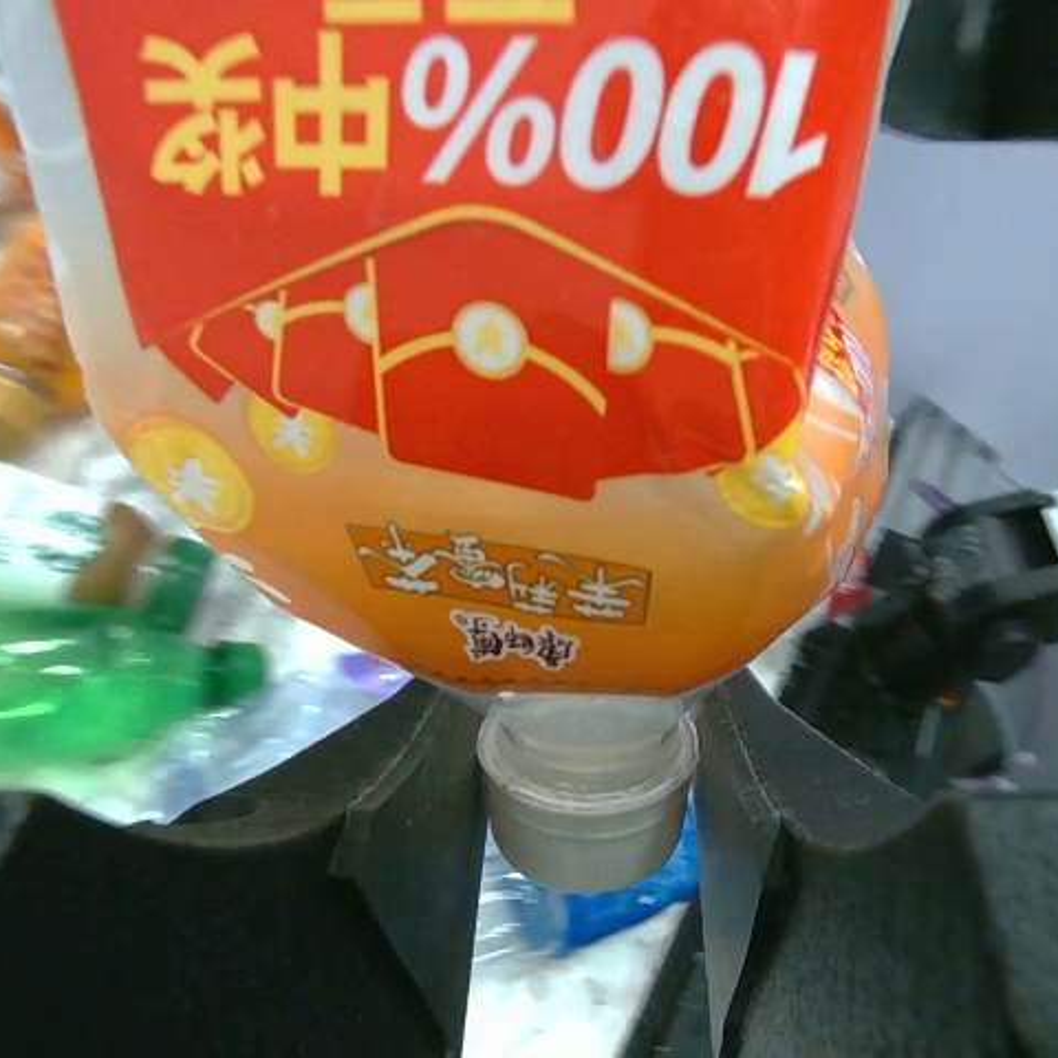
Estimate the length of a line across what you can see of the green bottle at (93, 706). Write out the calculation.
Real size: about 5.9 cm
Opposite edges: (93, 607), (93, 763)
Size in pixels = 763 - 607 = 156 px
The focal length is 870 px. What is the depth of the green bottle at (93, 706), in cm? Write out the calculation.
Depth = focal length * real size / size in pixels = 870 * 5.9 / 156 = 32.9 cm
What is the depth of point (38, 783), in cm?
32.5
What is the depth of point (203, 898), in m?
0.047
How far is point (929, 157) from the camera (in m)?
0.639
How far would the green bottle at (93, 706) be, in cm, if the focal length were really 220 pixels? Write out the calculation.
Depth = focal length * real size / size in pixels = 220 * 5.9 / 156 = 8.3 cm
